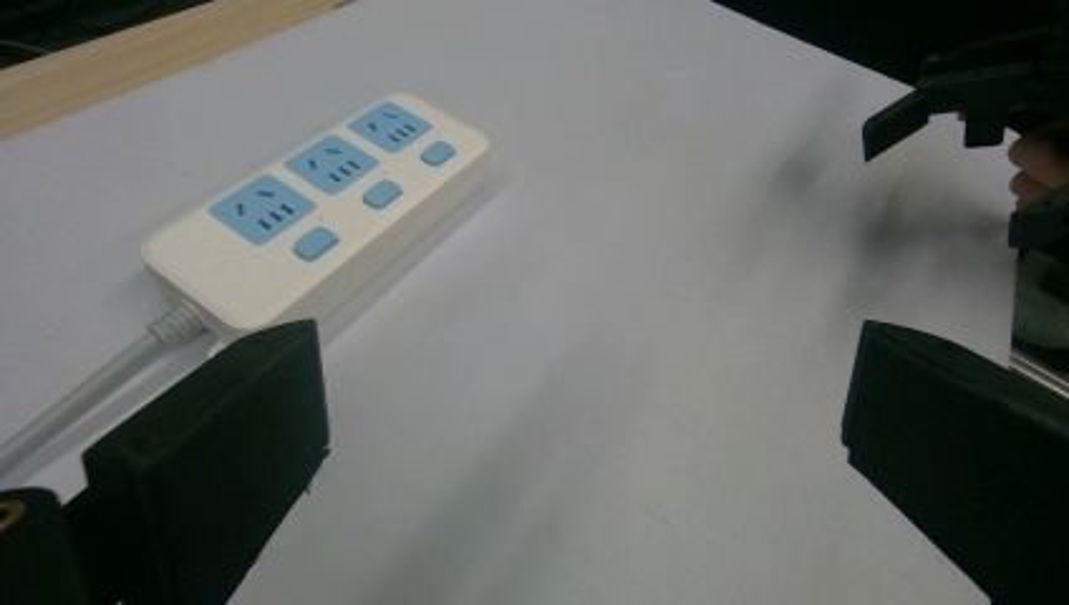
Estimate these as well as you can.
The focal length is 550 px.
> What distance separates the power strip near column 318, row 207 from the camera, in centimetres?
25.2 centimetres.
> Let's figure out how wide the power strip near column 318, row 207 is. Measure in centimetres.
7.7 centimetres.
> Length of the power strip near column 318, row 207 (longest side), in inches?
6.5 inches.
